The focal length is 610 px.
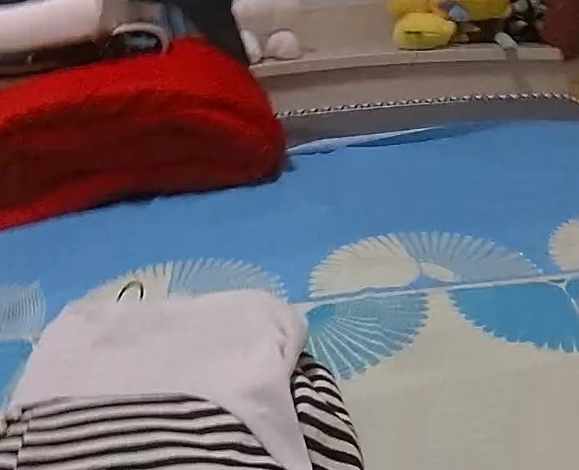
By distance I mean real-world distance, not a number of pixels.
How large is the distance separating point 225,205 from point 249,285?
306 mm

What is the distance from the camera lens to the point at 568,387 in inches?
19.16

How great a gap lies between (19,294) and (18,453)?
0.468 m

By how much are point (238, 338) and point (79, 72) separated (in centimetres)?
78.0

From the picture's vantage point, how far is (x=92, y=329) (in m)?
0.501

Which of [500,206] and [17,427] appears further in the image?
[500,206]

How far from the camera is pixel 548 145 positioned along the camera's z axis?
1.140 metres

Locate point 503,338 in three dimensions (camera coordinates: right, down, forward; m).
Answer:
(0.210, 0.094, 0.571)

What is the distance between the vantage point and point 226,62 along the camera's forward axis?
1171mm

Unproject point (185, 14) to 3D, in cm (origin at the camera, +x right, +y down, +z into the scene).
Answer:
(-20.1, -45.7, 119.4)

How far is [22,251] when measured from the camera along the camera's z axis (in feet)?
3.167

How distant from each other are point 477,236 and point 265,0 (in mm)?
1019

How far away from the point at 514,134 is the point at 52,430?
1121 millimetres

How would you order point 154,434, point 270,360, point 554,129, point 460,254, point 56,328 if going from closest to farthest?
1. point 154,434
2. point 270,360
3. point 56,328
4. point 460,254
5. point 554,129

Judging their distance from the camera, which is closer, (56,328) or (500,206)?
(56,328)

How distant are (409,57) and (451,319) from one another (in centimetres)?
107.4

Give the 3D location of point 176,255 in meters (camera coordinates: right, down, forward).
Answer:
(-0.158, 0.027, 0.857)

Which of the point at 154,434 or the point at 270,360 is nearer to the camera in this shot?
the point at 154,434

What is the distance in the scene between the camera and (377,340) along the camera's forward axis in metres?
0.595

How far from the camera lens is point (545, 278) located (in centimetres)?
66.9

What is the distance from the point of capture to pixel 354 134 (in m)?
1.308

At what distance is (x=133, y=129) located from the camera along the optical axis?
40.50 inches

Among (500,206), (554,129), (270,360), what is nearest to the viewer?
(270,360)
